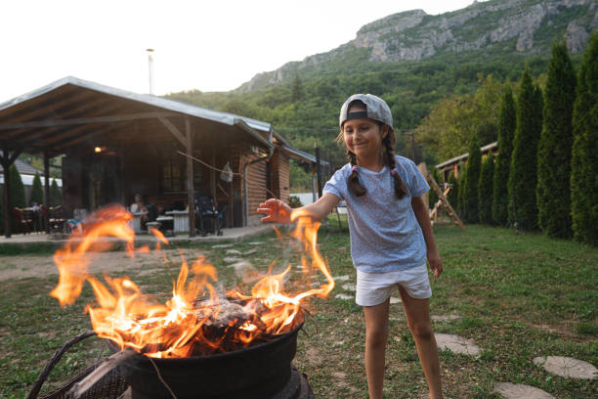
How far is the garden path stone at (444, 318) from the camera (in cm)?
298.2
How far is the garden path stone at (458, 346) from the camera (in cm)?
247.7
